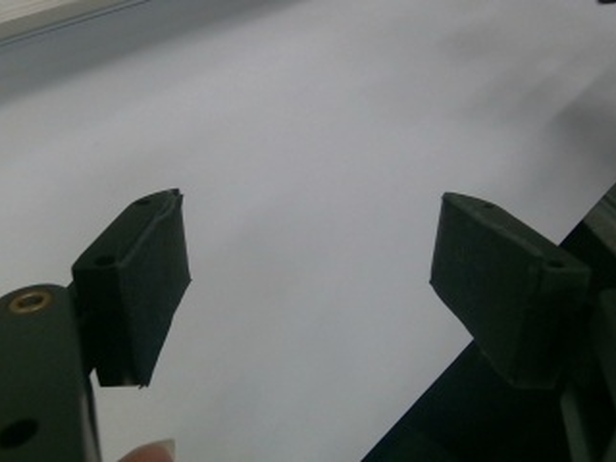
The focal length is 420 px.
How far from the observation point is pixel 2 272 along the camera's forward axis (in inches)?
7.10

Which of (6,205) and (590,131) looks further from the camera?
(590,131)

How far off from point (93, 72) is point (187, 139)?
76 mm

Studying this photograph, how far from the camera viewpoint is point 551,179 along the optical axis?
296 mm

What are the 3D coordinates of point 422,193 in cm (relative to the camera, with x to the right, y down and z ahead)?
(7.0, -2.3, 26.3)

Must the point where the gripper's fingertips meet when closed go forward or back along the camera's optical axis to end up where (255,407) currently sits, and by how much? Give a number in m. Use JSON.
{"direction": "forward", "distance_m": 0.073}

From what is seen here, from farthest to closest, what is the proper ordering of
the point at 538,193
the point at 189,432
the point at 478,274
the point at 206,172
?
the point at 538,193 → the point at 206,172 → the point at 189,432 → the point at 478,274

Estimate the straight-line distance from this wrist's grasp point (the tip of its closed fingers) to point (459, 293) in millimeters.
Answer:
43

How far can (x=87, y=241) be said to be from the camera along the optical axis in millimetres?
197

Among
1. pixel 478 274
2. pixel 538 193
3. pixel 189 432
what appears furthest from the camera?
pixel 538 193

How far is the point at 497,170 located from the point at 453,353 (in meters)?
0.136

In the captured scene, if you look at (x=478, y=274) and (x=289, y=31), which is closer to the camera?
(x=478, y=274)

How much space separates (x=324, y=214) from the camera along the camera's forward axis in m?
0.238

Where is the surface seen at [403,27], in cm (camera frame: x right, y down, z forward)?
(7.6, -16.4, 34.1)

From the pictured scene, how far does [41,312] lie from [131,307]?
1.5 centimetres

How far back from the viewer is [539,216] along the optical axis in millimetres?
278

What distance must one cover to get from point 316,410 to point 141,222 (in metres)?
0.134

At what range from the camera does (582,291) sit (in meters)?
0.076

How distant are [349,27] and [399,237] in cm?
18.3

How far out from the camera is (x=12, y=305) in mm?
68

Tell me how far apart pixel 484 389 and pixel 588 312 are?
152 mm

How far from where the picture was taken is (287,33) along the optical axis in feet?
1.004

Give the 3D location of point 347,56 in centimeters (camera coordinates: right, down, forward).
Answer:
(2.8, -12.8, 30.9)

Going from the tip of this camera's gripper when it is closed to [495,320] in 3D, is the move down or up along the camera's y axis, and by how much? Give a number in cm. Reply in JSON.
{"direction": "down", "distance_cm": 2.3}

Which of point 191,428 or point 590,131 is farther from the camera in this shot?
point 590,131

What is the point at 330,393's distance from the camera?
192mm

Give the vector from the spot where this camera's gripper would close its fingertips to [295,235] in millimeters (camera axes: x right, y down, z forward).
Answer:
(-5, 7, 119)
